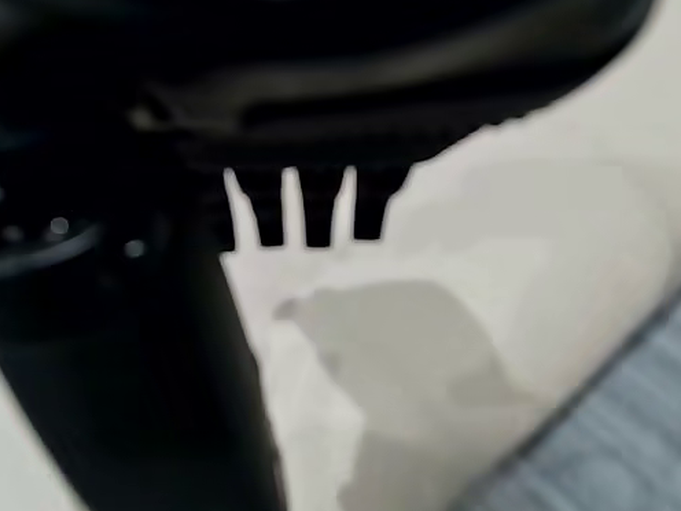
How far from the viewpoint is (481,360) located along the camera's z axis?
0.793ft

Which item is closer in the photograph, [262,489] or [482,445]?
[262,489]

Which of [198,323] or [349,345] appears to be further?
[349,345]

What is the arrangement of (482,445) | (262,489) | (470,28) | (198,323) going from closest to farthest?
(470,28) → (198,323) → (262,489) → (482,445)

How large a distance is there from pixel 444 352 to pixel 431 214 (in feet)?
0.294

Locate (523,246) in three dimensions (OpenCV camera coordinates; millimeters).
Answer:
(108, -5, 255)

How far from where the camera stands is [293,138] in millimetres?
64

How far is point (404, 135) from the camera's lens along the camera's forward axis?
0.070 meters

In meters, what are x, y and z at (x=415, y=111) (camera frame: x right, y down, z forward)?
(0.011, -0.021, 0.061)

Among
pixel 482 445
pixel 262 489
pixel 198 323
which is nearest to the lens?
pixel 198 323

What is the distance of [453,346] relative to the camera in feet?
0.805

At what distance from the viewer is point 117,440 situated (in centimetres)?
7.0

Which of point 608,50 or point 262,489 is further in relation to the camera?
point 262,489

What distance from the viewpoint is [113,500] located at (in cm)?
7.8

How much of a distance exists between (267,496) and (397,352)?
0.533ft

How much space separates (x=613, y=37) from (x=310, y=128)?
42mm

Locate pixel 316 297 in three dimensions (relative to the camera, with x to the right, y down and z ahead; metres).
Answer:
(-0.017, 0.028, 0.281)

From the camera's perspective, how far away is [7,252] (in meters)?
0.055

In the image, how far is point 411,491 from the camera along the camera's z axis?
0.767ft

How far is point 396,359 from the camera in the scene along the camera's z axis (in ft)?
0.823

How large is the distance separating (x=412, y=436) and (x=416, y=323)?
2.46 inches

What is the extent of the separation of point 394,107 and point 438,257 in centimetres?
21.6
